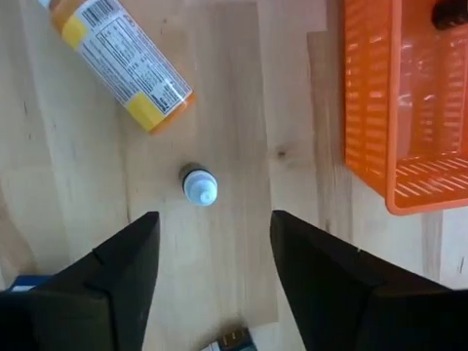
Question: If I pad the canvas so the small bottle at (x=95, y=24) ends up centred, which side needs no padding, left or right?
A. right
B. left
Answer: A

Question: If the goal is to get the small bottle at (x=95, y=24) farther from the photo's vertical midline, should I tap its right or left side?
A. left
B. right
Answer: B

